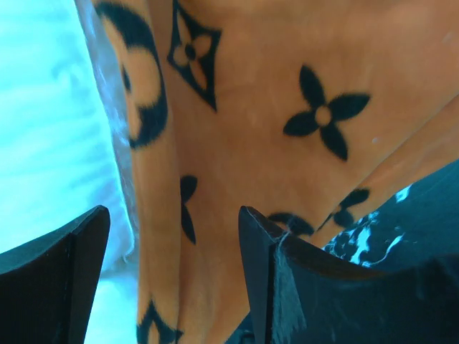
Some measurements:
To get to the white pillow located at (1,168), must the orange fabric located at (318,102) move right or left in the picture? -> left
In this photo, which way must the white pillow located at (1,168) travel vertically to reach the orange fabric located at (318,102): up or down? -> up
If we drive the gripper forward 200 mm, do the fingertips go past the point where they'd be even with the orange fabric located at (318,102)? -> yep
